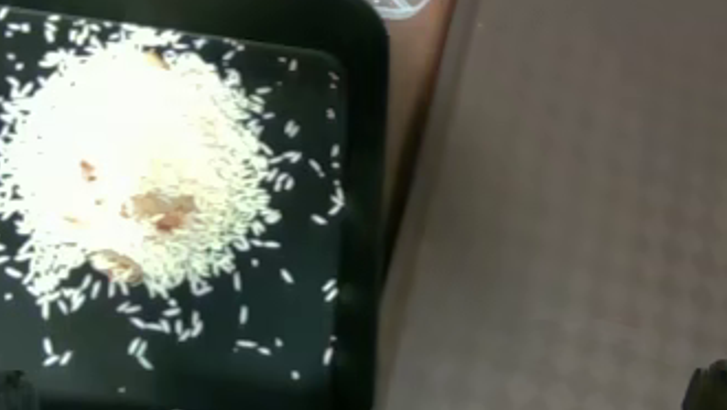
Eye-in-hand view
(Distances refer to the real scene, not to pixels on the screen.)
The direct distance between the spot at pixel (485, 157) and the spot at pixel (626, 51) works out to 0.104 metres.
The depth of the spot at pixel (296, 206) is 0.308 metres.
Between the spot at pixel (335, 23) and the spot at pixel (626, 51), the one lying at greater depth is the spot at pixel (626, 51).
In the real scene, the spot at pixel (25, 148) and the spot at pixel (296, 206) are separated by 0.113 metres, point to point.
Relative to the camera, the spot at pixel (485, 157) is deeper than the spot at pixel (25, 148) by 0.044 metres.
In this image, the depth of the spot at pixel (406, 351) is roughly 0.303 metres.
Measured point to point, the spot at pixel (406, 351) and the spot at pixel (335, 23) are 0.144 metres apart.
